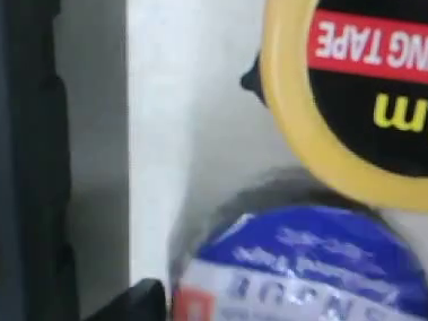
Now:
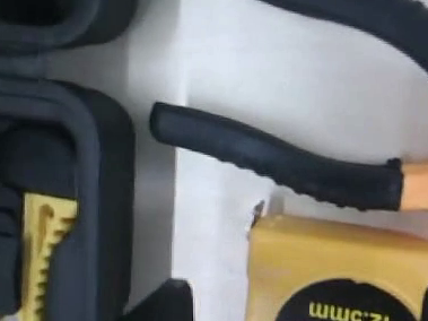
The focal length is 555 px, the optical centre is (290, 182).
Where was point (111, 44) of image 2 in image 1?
out of view
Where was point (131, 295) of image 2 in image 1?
[74, 13]
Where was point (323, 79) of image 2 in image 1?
out of view
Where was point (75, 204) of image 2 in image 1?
out of view
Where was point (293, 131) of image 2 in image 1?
out of view
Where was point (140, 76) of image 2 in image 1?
out of view
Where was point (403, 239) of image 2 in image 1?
out of view
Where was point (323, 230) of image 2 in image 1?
out of view
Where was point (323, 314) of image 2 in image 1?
out of view
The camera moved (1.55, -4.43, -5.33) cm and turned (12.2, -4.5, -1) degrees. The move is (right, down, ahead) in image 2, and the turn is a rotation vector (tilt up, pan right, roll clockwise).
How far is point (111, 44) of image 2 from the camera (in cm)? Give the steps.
In image 1: out of view, so can't triangulate
Estimated depth: about 15.9 cm
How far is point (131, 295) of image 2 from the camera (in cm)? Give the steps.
In image 1: (74, 13)
Lens distortion: small
Corrected for the turn = (74, 13) rotated by (-12.2, 4.5, 1) degrees = (132, 136)
Shift in y = 136 - 295 = -159 px
Pixels from centre = 136 - 182 = -46 px
Depth = (focal length * move down - pixels from centre * move ahead) / shift = (555 * (-4.43) - (-46) * (-5.33)) / (-159) = (-2458.65 - 245.18) / (-159) = -2703.83 / (-159) = 17.0 cm
